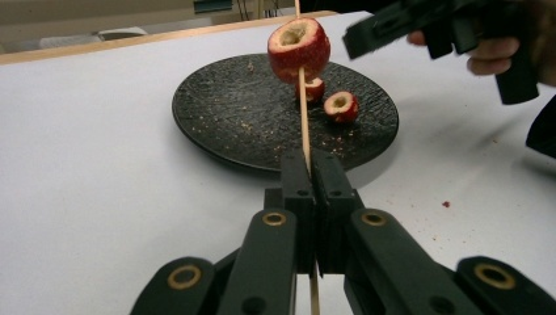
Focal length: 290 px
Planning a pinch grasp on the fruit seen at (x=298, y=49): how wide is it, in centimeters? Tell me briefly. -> Best guess: 3.5 centimeters.
